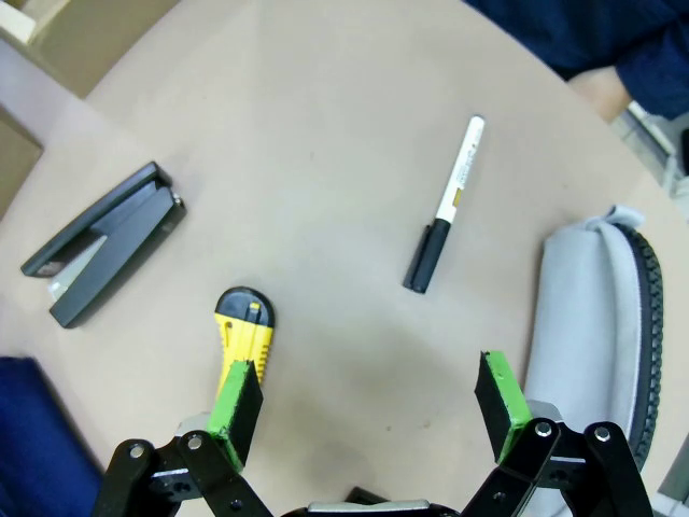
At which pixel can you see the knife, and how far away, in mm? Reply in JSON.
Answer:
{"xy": [242, 329], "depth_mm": 224}

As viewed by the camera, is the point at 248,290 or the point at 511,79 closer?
the point at 248,290

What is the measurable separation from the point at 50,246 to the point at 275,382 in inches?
6.77

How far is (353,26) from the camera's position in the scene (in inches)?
10.67

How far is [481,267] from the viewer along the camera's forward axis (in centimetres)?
26.3

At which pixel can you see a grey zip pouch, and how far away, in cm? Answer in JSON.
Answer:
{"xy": [586, 312], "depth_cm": 21.0}

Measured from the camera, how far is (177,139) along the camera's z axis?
0.809ft

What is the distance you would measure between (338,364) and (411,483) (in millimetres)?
101

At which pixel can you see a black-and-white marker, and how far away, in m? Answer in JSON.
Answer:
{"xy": [446, 219], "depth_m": 0.254}

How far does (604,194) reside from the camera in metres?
0.285

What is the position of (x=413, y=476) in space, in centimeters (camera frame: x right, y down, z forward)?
(4.8, 14.5, 24.2)

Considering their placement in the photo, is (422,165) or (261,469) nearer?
(261,469)

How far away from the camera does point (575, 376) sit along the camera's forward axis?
211mm

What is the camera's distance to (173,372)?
0.232m

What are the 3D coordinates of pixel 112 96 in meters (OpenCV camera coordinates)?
(-0.177, -0.131, 0.244)

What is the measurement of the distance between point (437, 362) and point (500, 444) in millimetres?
153

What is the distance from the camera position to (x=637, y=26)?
247 millimetres

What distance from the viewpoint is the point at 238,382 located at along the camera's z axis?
12.1cm

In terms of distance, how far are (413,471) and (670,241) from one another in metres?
0.327
